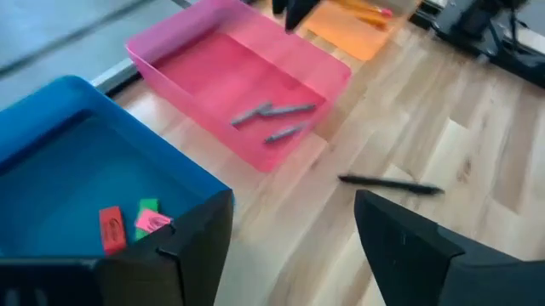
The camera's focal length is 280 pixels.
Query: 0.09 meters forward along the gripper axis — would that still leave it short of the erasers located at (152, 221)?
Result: yes
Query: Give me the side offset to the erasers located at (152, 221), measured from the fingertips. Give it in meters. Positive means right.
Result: -0.141
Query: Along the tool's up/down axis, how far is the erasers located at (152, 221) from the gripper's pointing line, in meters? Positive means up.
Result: -0.112
